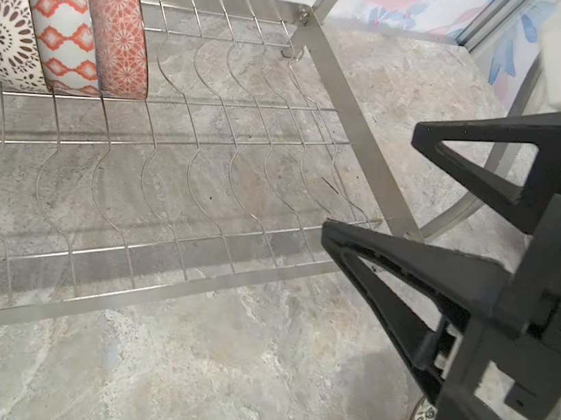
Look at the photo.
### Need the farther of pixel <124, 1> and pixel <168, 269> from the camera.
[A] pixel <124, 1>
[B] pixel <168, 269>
[B] pixel <168, 269>

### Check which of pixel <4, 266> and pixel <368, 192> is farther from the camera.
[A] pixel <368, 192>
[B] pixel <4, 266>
[A] pixel <368, 192>

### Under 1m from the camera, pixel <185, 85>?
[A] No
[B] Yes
[B] Yes

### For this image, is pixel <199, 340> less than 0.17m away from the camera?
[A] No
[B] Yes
[A] No

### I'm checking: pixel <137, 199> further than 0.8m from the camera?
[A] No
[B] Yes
[A] No

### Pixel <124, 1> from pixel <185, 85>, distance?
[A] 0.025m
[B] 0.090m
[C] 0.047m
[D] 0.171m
[D] 0.171m

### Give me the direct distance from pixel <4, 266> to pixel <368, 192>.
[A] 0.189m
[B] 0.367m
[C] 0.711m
[B] 0.367m

